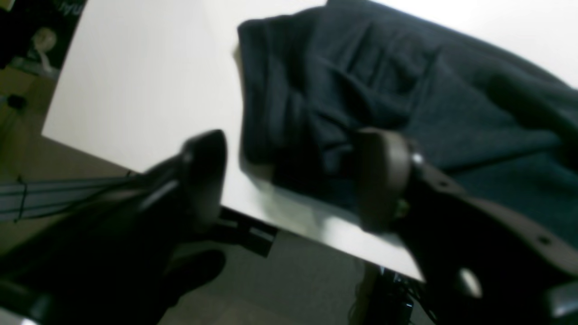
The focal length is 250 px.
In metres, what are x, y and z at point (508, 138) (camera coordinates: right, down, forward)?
(0.122, -0.015, 0.138)

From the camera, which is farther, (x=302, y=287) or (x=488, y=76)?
(x=302, y=287)

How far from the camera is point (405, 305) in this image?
75.1 cm

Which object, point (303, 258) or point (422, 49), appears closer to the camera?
point (422, 49)

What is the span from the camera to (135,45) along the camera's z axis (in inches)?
6.86

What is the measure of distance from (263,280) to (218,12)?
2.910 feet

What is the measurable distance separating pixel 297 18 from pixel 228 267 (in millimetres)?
922

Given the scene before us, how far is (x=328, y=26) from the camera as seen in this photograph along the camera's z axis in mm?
141

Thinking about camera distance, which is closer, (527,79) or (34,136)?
(527,79)

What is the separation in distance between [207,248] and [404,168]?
0.97 metres

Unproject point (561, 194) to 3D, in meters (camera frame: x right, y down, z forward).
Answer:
(0.151, 0.017, 0.135)

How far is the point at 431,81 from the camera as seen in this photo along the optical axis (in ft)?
0.47

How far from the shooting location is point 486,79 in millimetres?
142

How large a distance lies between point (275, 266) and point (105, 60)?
837 mm

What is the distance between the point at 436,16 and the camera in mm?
155

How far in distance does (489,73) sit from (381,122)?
0.220 feet

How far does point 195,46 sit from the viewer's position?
0.556 ft

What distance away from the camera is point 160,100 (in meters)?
0.17

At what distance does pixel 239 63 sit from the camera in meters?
0.17

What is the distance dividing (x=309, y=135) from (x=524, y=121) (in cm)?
12.4

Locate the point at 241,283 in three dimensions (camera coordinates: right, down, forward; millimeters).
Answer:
(-190, 431, 893)
